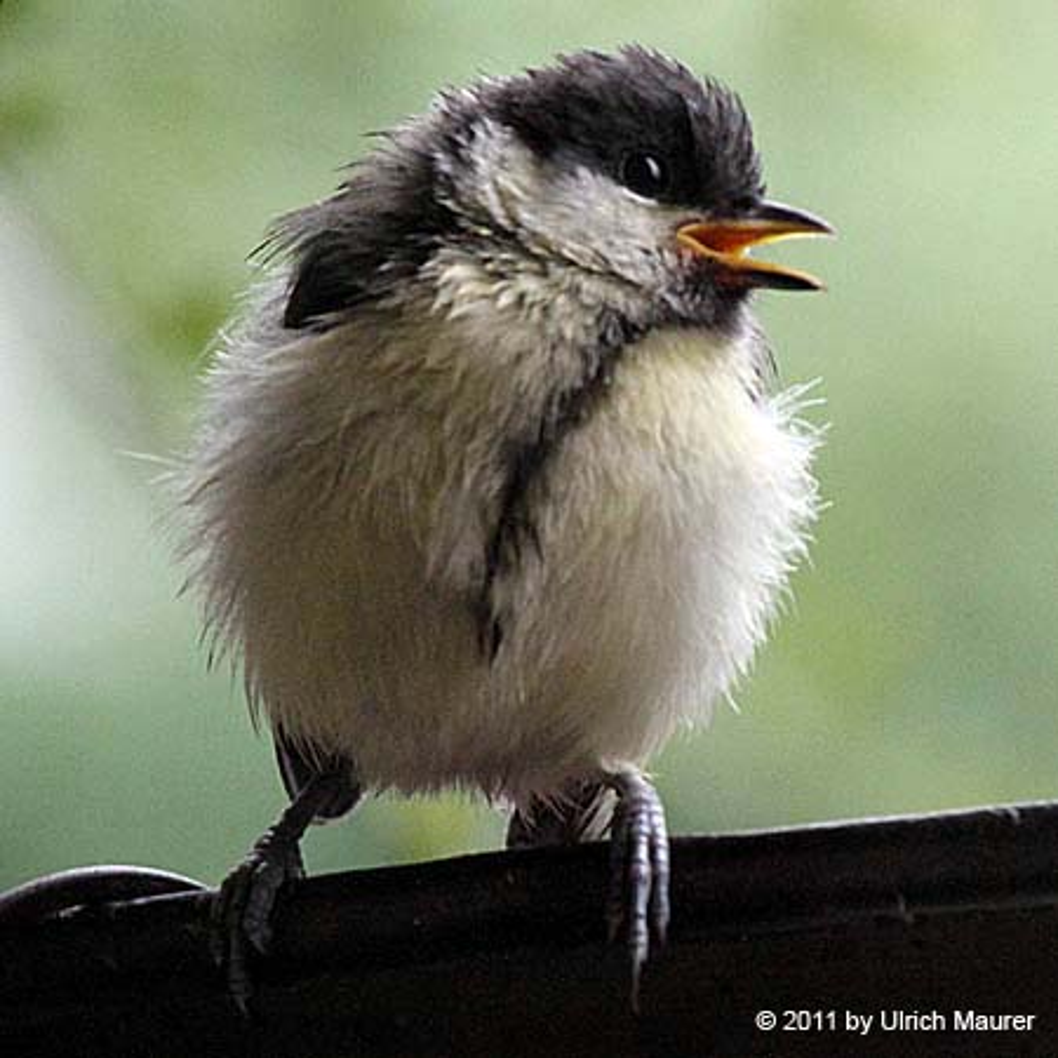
[request] How broad is the bird at (501, 469)?
[reply] 5.8 cm
[request] Looking at this photo, what's the depth of the bird at (501, 469)?
[reply] 30.9 cm
